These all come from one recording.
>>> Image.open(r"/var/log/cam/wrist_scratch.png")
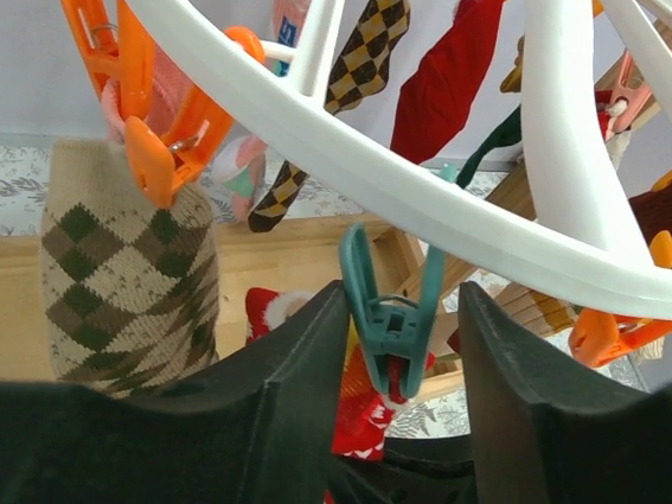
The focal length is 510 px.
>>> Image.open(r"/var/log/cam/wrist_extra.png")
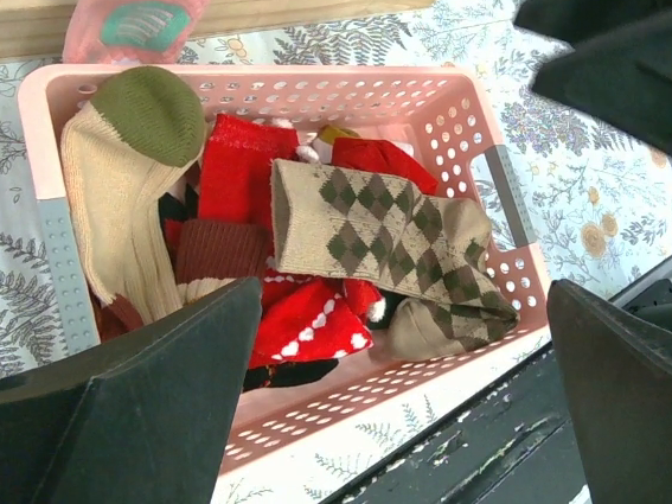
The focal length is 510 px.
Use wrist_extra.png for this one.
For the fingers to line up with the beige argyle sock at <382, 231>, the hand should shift 1.7 cm left.
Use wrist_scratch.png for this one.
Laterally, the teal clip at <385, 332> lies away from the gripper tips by 0.6 cm left.
